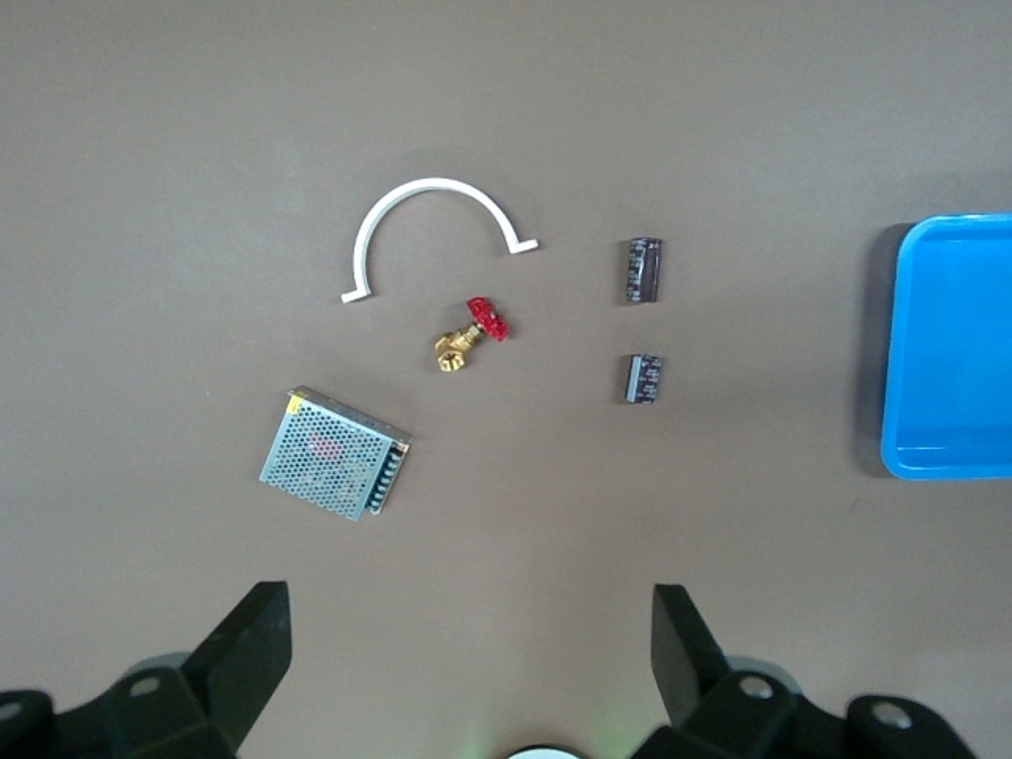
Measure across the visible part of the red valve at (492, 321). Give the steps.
True span ≈ 5.1 cm
Endpoints: (470, 299), (507, 336)
Apparent span = sqrt((507 - 470)^2 + (336 - 299)^2) = 52 px
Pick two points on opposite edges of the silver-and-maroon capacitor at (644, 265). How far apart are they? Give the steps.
True span ≈ 6.0 cm
Endpoints: (642, 301), (646, 238)
Apparent span = sqrt((646 - 642)^2 + (301 - 238)^2) = 63 px
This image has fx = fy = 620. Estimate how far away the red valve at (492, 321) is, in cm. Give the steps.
Distance = focal length * true span / apparent span = 620 * 5.1 / 52 = 60.8 cm
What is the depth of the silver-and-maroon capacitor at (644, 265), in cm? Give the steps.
Distance = focal length * true span / apparent span = 620 * 6.0 / 63 = 59.0 cm
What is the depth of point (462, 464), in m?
0.660
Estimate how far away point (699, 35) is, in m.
0.577
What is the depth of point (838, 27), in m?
0.575
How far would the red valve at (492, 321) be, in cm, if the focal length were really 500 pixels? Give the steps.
Distance = focal length * true span / apparent span = 500 * 5.1 / 52 = 49.0 cm
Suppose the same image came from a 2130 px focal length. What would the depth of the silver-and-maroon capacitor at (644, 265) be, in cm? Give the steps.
Distance = focal length * true span / apparent span = 2130 * 6.0 / 63 = 202.9 cm
